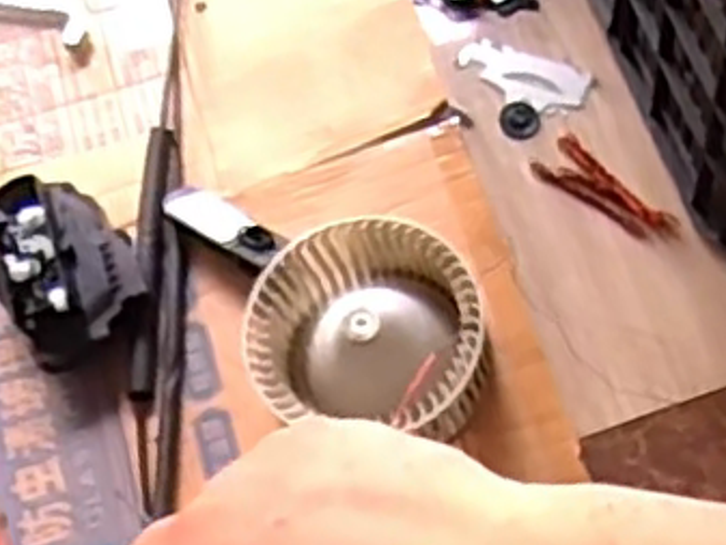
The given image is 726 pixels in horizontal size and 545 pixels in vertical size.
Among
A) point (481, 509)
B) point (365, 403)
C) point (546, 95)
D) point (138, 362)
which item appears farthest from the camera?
point (546, 95)

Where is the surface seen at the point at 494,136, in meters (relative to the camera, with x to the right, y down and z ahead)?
(0.096, -0.099, 0.895)

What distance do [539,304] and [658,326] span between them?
3.26 inches

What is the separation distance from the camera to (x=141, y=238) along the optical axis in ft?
2.84

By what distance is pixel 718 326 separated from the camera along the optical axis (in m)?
0.81

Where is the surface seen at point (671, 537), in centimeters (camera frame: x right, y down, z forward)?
(6.7, 5.8, 26.0)

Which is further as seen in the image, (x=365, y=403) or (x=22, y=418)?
(x=22, y=418)

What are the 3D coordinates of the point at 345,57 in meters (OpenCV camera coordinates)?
(-0.011, -0.156, 0.908)

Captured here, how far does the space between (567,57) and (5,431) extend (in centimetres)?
47.3

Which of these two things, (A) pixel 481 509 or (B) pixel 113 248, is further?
(B) pixel 113 248

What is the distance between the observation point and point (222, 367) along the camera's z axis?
2.725ft

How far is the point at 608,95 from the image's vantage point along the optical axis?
900 millimetres

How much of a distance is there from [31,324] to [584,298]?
0.36m

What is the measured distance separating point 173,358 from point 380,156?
7.66 inches

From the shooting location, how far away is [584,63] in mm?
918

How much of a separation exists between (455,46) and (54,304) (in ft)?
1.14

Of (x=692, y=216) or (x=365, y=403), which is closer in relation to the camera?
(x=365, y=403)

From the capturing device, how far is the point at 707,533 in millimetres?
260

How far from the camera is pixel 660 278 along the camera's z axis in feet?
2.74

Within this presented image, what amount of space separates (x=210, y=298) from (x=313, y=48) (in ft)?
0.67

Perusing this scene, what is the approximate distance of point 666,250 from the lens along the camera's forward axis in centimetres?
84.1

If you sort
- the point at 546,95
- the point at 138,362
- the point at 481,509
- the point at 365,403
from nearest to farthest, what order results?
the point at 481,509, the point at 365,403, the point at 138,362, the point at 546,95

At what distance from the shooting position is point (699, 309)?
2.694 ft
